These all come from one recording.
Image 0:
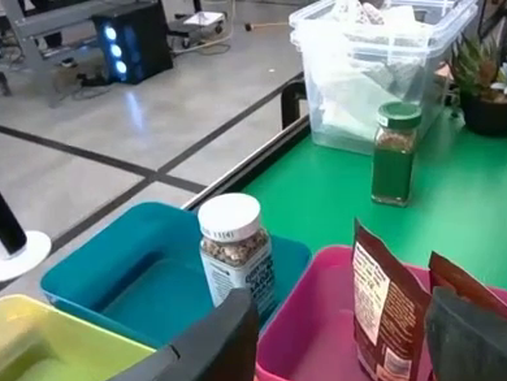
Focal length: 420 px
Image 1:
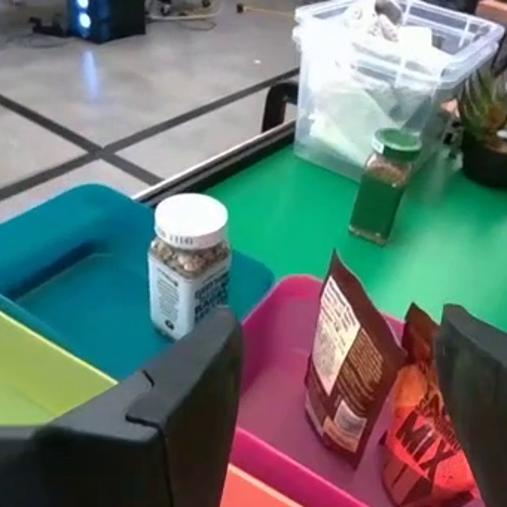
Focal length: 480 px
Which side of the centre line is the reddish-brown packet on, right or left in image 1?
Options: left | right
right
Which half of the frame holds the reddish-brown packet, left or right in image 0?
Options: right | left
right
